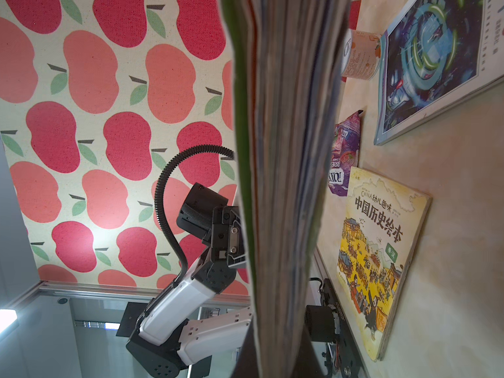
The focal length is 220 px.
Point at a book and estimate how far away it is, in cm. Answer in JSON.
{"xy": [386, 209], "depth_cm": 32.0}
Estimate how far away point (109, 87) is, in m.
0.59
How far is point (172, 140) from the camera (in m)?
0.65
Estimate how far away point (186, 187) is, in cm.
69.5
